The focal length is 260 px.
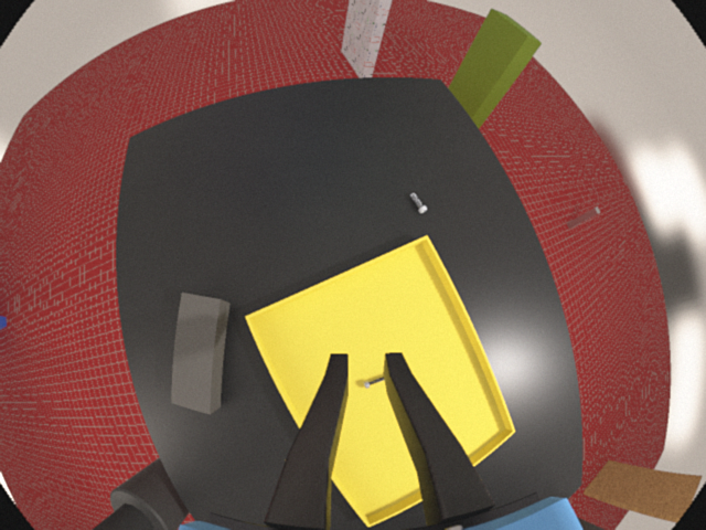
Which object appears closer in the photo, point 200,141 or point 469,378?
point 469,378

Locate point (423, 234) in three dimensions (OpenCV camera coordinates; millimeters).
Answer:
(76, -33, 271)

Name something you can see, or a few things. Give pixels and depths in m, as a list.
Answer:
- bolt (372, 382): 0.215 m
- tray (367, 328): 0.233 m
- block (199, 352): 0.183 m

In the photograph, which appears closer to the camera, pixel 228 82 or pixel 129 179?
pixel 129 179

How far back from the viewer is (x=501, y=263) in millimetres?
278

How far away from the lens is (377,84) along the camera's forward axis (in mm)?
335

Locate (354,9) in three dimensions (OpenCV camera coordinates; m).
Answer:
(0.012, -1.813, 1.185)

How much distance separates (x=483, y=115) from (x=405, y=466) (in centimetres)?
143.1

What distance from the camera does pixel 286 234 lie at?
249mm

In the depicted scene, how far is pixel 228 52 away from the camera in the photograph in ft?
5.019

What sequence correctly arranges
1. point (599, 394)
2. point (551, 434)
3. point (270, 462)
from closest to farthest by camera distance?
point (270, 462), point (551, 434), point (599, 394)

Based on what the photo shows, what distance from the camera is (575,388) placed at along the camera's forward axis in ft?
0.815

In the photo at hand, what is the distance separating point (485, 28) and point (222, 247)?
4.429ft

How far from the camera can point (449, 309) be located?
0.249m

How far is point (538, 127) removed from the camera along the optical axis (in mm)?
1821

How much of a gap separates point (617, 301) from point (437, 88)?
258.0cm

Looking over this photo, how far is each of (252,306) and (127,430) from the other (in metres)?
1.452

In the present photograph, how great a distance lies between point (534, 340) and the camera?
0.258 m
